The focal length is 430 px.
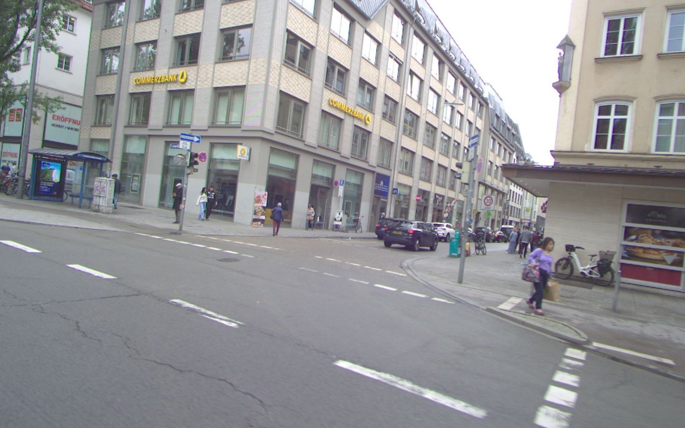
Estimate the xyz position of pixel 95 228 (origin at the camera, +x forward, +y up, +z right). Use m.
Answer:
(14.42, -0.46, -8.20)

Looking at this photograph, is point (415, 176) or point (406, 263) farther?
point (415, 176)

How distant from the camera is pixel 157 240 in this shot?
13167mm

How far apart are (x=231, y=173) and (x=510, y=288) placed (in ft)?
70.6

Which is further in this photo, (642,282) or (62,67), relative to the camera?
(62,67)

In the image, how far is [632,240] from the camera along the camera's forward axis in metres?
13.8

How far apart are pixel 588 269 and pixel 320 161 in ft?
58.4

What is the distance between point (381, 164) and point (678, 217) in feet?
77.3

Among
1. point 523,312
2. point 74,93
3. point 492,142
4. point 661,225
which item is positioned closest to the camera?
point 523,312

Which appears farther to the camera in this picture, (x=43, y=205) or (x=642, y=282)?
(x=43, y=205)

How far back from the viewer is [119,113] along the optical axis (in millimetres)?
30343

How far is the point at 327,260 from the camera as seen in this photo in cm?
1267

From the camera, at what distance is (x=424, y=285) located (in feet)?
34.7

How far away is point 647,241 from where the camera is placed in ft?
44.6

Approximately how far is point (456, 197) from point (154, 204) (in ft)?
116

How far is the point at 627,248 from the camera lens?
1395 centimetres

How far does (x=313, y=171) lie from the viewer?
28.1 m

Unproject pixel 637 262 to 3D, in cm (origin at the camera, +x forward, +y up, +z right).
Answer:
(1380, -156, 974)

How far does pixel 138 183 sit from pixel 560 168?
26248mm

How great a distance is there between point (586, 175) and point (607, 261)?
110 inches

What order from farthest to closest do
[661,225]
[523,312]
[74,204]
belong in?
[74,204] → [661,225] → [523,312]

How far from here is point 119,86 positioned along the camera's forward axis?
99.6 feet

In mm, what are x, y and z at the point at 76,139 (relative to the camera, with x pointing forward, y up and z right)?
(40593, 6723, -24789)
